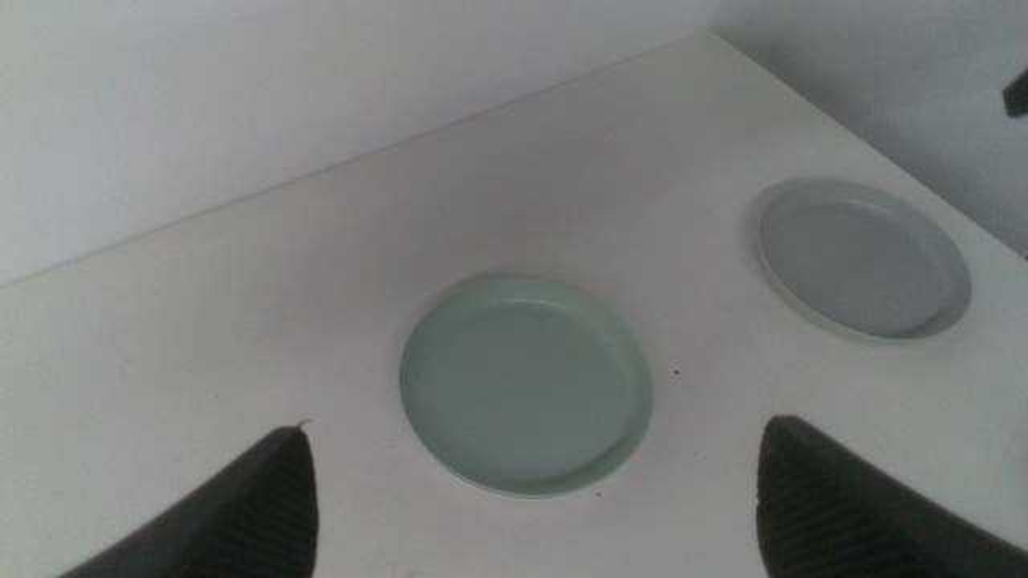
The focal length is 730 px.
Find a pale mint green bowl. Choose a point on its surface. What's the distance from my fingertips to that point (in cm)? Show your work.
Where the fingertips would meet: at (544, 467), depth ≈ 11.9 cm
Pale mint green bowl: at (526, 382), depth ≈ 54.0 cm
Forward = object depth - fingertip depth = 54.0 - 11.9 = 42.1 cm
Right of the fingertips ≈ -0.1 cm
Down from the fingertips ≈ 3.9 cm
Straight-line distance = √(forward² + right² + down²) = √(42.1² + (-0.1)² + 3.9²) = 42.3 cm
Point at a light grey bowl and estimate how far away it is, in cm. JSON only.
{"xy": [863, 259], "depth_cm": 64.4}
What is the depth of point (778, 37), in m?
0.969
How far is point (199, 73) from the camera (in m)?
0.546
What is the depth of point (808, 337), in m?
0.588
